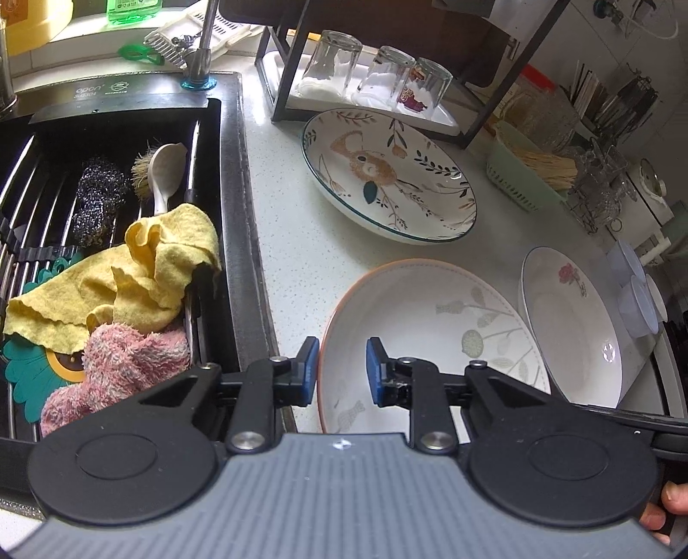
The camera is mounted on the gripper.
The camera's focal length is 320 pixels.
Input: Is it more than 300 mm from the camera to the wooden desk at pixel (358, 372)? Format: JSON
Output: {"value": null}
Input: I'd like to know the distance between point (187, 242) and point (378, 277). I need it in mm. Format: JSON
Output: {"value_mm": 140}
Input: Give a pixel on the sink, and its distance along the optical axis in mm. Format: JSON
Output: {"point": [117, 238], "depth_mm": 272}
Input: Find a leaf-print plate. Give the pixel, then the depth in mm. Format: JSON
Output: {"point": [434, 344], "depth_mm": 225}
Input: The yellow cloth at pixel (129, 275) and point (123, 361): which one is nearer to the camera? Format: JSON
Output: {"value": "point (123, 361)"}
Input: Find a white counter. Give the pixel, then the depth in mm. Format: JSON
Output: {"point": [293, 224], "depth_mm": 252}
